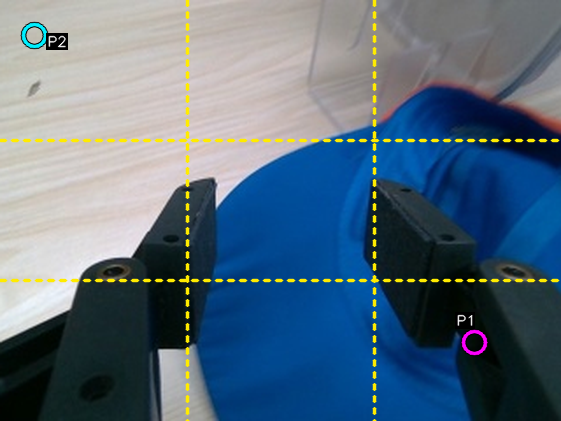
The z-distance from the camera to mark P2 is 27.7 centimetres.
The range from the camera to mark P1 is 7.4 centimetres.
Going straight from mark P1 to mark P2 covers 33.9 centimetres.
